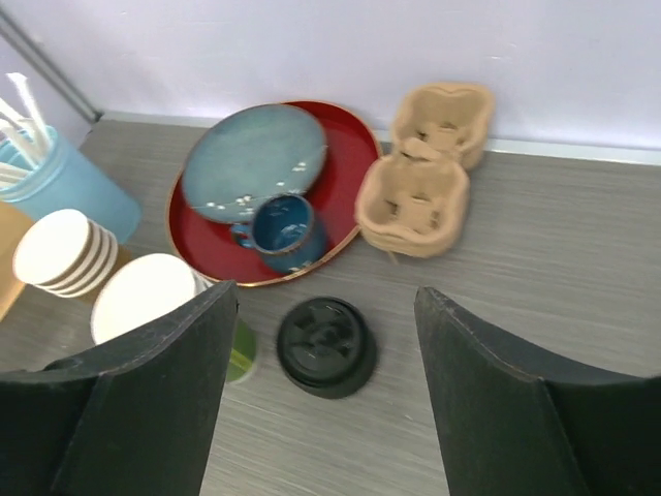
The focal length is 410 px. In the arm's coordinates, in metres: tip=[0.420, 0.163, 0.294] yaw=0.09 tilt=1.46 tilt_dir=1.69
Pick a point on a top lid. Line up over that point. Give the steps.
Top lid: at (155, 283)
Going straight down, the gripper lands at: (403, 426)
Offset right in the image ≈ -0.178 m
Offset up in the image ≈ 0.089 m
Image right, in the arm's axes = (cos(yaw), sin(yaw)) = (cos(0.09), sin(0.09)) = (0.996, 0.090)
Image up, in the arm's axes = (-sin(yaw), cos(yaw)) = (-0.090, 0.996)
Move = offset right · image right + offset up · image up = -0.178 · (0.996, 0.090) + 0.089 · (-0.090, 0.996) = (-0.185, 0.073) m
New position = tip + move = (0.420, 0.163) + (-0.185, 0.073) = (0.235, 0.236) m
Distance to move = √((-0.185)² + 0.073²) = 0.199 m
Already lined up (within 0.02 m)? 0.199 ≥ 0.02, so no
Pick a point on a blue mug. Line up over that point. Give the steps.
Blue mug: at (285, 231)
Going straight down, the gripper lands at: (403, 426)
Offset right in the image ≈ -0.122 m
Offset up in the image ≈ 0.224 m
Image right, in the arm's axes = (cos(yaw), sin(yaw)) = (cos(0.09), sin(0.09)) = (0.996, 0.090)
Image up, in the arm's axes = (-sin(yaw), cos(yaw)) = (-0.090, 0.996)
Move = offset right · image right + offset up · image up = -0.122 · (0.996, 0.090) + 0.224 · (-0.090, 0.996) = (-0.142, 0.212) m
New position = tip + move = (0.420, 0.163) + (-0.142, 0.212) = (0.278, 0.375) m
Distance to move = √((-0.142)² + 0.212²) = 0.255 m
Already lined up (within 0.02 m)? 0.255 ≥ 0.02, so no
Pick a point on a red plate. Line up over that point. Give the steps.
Red plate: at (202, 242)
Going straight down, the gripper lands at: (403, 426)
Offset right in the image ≈ -0.244 m
Offset up in the image ≈ 0.235 m
Image right, in the arm's axes = (cos(yaw), sin(yaw)) = (cos(0.09), sin(0.09)) = (0.996, 0.090)
Image up, in the arm's axes = (-sin(yaw), cos(yaw)) = (-0.090, 0.996)
Move = offset right · image right + offset up · image up = -0.244 · (0.996, 0.090) + 0.235 · (-0.090, 0.996) = (-0.264, 0.212) m
New position = tip + move = (0.420, 0.163) + (-0.264, 0.212) = (0.156, 0.375) m
Distance to move = √((-0.264)² + 0.212²) = 0.339 m
Already lined up (within 0.02 m)? 0.339 ≥ 0.02, so no
